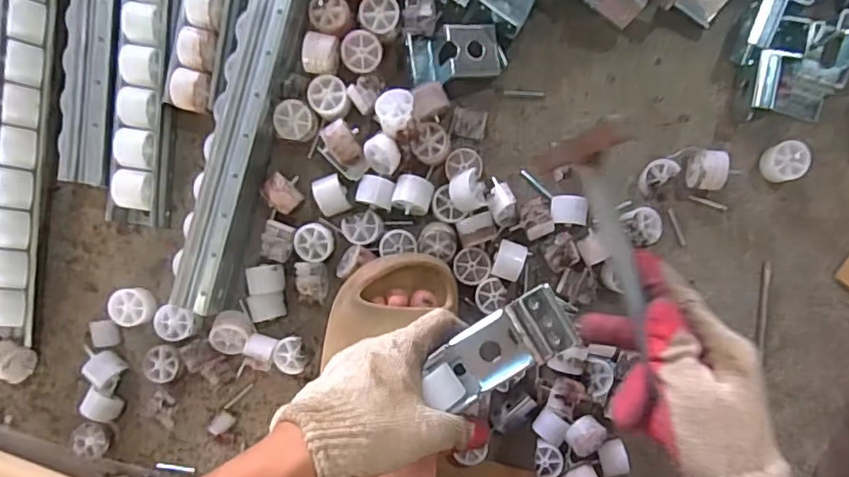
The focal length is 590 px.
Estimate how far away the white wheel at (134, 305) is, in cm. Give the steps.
Edge pixels: (106, 308), (157, 308)
Actual size ≈ 4.8 cm
Apparent size = 157 - 106 = 51 px
Distance = focal length * actual size / apparent size = 590 * 4.8 / 51 = 55.5 cm
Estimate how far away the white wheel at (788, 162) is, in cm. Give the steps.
Edge pixels: (758, 161), (812, 161)
Actual size ≈ 5.0 cm
Apparent size = 812 - 758 = 54 px
Distance = focal length * actual size / apparent size = 590 * 5.0 / 54 = 54.6 cm
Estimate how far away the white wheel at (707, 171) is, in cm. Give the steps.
Edge pixels: (684, 171), (729, 171)
Actual size ≈ 4.2 cm
Apparent size = 729 - 684 = 45 px
Distance = focal length * actual size / apparent size = 590 * 4.2 / 45 = 55.1 cm
